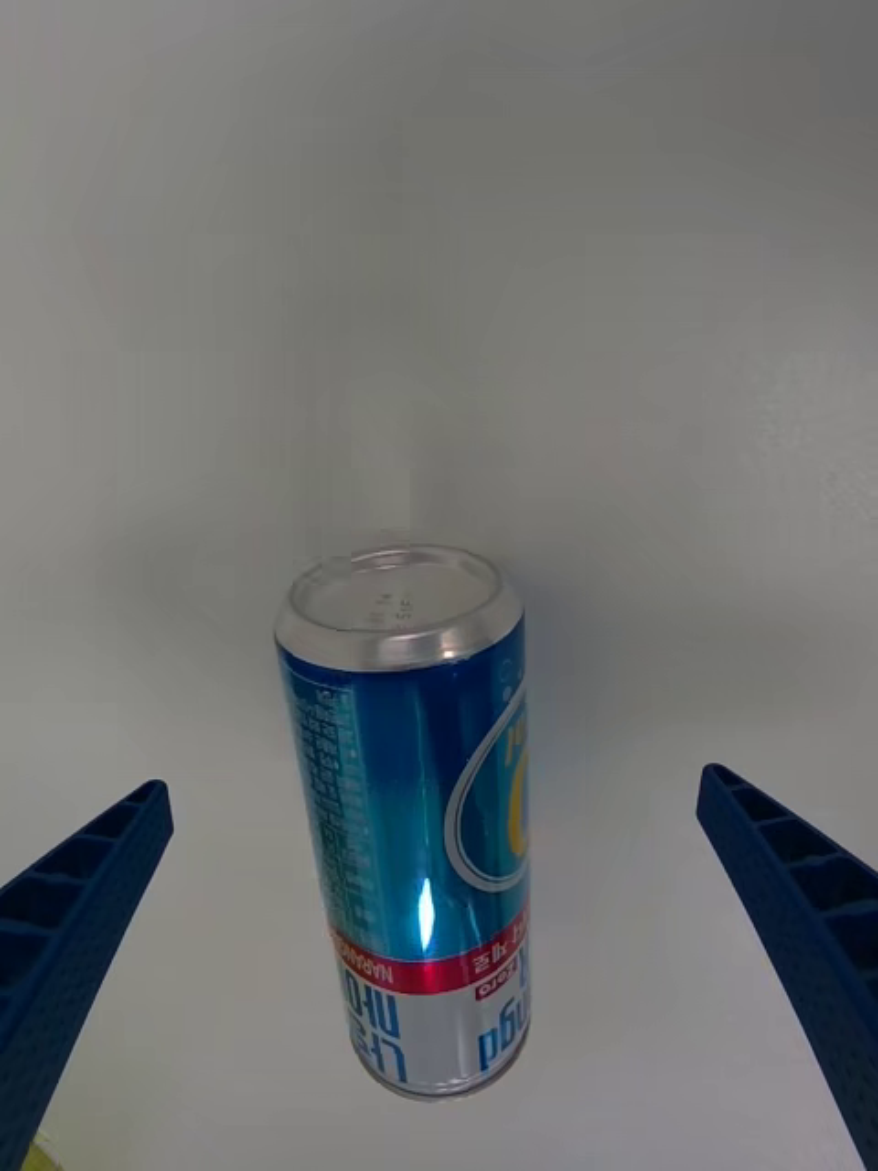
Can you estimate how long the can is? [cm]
13.9

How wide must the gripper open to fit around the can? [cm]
4.8

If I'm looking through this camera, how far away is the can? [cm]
13.3

